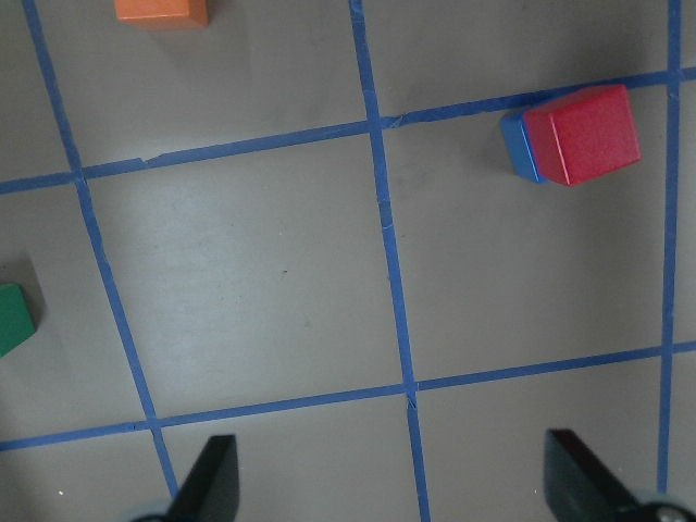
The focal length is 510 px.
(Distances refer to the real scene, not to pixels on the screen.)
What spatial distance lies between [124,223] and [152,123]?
0.287 ft

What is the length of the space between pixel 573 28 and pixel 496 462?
0.391 metres

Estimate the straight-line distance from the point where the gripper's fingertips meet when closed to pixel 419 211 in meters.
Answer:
0.285

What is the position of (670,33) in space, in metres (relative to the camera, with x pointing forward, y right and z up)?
(0.384, 0.245, 0.175)

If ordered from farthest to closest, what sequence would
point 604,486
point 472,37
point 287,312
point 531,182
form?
point 287,312 → point 531,182 → point 472,37 → point 604,486

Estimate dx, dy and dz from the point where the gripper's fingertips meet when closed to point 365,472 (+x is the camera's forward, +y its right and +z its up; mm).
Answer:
(337, 4, -150)

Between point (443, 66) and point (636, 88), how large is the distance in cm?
15.4

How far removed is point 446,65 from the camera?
39.1 centimetres

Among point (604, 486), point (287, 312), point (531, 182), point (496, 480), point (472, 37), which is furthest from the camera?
point (496, 480)

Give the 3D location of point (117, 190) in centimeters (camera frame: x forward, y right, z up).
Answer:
(41.6, -19.1, 5.8)

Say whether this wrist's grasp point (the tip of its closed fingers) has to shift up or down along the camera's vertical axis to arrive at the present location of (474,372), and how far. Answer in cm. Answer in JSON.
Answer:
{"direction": "down", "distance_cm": 4.5}

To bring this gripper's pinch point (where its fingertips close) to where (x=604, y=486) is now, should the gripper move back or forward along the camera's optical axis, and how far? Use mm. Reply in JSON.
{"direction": "back", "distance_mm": 47}

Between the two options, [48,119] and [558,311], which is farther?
[558,311]

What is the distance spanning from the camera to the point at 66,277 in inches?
17.24

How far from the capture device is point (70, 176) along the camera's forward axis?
0.413 m

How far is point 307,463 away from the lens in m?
0.493

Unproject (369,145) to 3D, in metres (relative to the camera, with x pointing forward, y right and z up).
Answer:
(0.407, 0.015, 0.093)

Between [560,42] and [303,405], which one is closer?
[560,42]

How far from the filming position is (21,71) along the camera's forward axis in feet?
1.279

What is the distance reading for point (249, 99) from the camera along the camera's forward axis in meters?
0.397

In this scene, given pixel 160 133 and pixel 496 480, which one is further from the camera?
pixel 496 480

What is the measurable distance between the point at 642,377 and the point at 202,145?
1.456 ft

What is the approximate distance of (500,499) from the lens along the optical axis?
50.7 cm

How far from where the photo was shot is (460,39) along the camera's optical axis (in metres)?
0.385

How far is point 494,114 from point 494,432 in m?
0.293

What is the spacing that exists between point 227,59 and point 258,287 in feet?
0.612

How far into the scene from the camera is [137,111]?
1.309ft
